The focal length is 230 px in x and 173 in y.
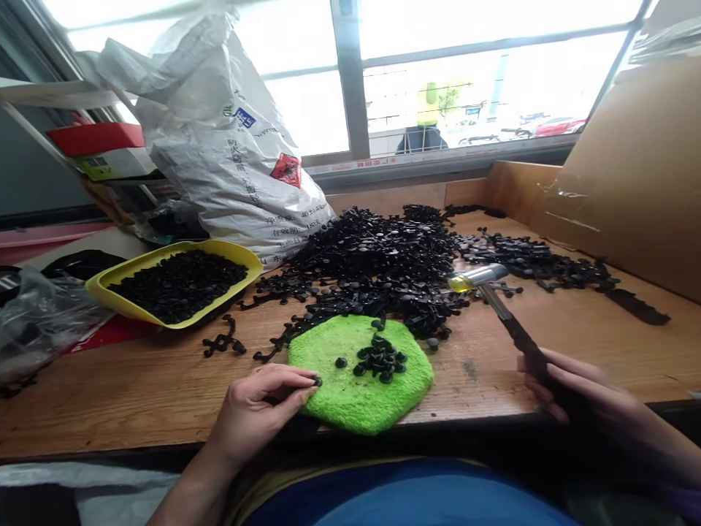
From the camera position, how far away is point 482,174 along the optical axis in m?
0.835

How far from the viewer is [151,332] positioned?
43.7 cm

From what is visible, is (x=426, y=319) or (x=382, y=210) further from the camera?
(x=382, y=210)

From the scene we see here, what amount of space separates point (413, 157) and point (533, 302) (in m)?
0.685

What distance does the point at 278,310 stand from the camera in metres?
0.455

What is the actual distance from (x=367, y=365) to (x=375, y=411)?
0.060 m

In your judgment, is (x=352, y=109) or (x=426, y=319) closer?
(x=426, y=319)

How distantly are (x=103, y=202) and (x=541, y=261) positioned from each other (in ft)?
3.533

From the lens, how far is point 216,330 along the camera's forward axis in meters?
0.421

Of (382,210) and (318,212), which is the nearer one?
(318,212)

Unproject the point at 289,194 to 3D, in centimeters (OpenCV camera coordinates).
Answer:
(-14.4, -21.4, 53.4)

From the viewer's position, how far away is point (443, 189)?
2.867 feet

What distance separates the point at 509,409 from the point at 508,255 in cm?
38.4

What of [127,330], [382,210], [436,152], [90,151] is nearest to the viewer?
[127,330]

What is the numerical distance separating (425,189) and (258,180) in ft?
2.023

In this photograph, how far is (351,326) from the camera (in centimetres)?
36.1

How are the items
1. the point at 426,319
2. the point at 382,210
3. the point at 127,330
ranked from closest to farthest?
the point at 426,319 < the point at 127,330 < the point at 382,210

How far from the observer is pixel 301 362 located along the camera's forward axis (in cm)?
31.0

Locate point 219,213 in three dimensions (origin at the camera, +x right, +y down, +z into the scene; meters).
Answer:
(-0.296, -0.148, 0.505)

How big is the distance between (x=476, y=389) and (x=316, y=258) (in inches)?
16.49

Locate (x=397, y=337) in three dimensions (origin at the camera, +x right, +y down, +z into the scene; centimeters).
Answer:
(6.7, 14.4, 33.3)

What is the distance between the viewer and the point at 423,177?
82.5cm

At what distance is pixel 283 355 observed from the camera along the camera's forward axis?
35.8 cm
